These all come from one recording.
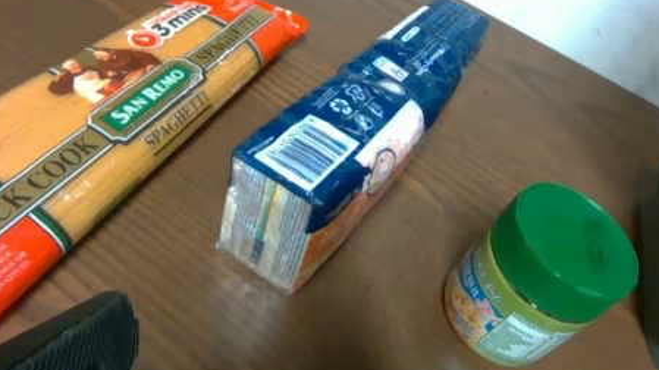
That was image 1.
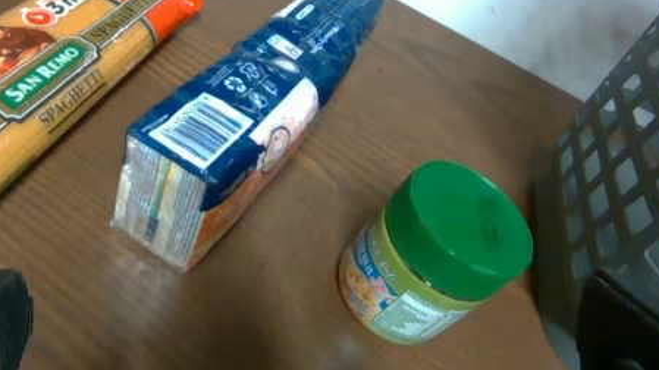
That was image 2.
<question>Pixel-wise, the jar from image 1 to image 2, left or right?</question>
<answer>left</answer>
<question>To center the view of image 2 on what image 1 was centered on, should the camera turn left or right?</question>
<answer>left</answer>
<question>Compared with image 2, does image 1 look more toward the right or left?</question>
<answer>left</answer>
